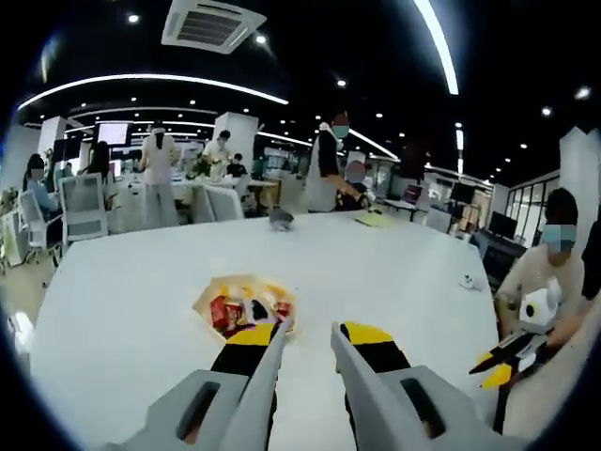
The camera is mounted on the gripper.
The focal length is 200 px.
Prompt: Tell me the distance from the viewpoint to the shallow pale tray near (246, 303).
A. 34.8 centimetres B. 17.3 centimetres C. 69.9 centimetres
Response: A.

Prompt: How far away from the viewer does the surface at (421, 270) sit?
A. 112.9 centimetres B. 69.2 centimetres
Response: B.

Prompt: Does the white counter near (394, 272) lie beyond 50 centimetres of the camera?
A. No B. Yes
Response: B.

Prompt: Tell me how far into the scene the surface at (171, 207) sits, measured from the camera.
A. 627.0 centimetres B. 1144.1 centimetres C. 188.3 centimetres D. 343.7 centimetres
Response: C.

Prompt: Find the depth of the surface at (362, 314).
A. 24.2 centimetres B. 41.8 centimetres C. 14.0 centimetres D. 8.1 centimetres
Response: B.

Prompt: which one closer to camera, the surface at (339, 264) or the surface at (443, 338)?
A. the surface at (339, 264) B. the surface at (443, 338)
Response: B.

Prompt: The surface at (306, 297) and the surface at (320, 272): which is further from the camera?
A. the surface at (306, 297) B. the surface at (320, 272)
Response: B.

